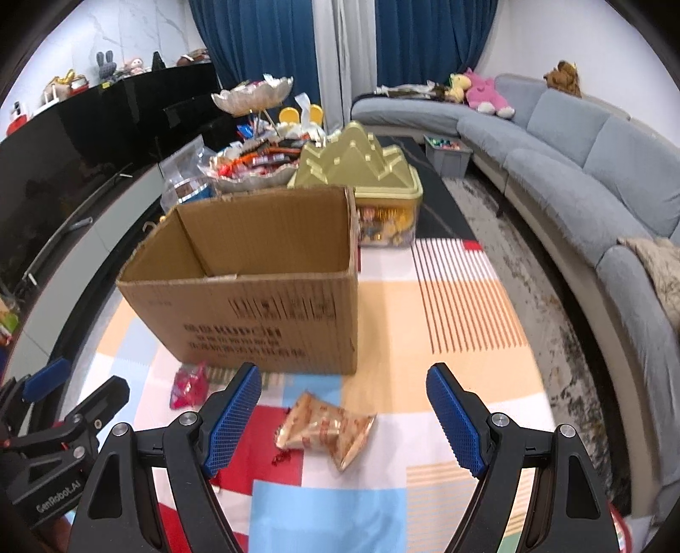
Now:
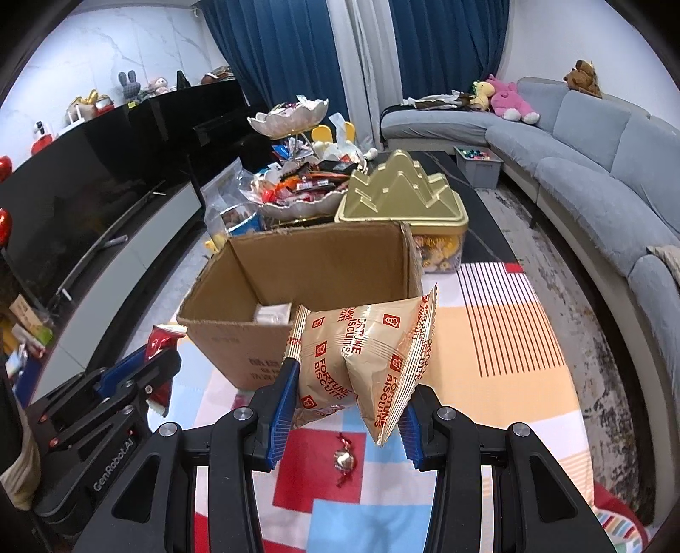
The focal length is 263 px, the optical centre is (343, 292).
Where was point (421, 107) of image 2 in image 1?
[393, 96]
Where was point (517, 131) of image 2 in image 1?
[490, 123]
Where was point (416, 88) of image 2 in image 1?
[392, 78]
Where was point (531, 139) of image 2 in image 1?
[503, 131]
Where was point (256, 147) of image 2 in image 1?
[226, 130]
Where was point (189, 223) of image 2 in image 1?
[153, 206]
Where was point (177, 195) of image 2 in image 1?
[143, 177]
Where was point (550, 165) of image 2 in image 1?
[520, 156]
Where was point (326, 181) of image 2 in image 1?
[282, 156]
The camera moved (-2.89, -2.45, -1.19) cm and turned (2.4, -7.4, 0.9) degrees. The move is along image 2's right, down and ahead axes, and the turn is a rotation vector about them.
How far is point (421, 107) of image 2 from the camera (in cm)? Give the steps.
Match in image 1: (393, 96)
Lens distortion: too large to triangulate
Depth ≈ 154.0 cm
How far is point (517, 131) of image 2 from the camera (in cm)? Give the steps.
Match in image 1: (490, 123)
Lens distortion: too large to triangulate
Depth ≈ 112.9 cm
